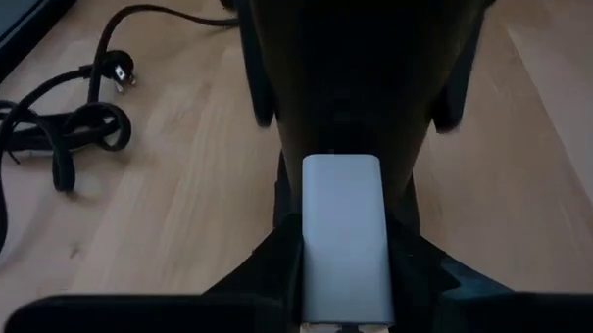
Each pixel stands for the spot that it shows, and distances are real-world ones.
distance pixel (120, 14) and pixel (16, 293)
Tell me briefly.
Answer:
26.4 cm or so.
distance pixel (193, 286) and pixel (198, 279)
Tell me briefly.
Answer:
0.4 cm or so.
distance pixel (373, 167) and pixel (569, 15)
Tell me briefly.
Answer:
33.7 cm or so.
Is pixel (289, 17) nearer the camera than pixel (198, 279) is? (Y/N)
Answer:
Y
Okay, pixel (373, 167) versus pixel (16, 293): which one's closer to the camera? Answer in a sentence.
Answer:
Pretty sure it's pixel (373, 167).
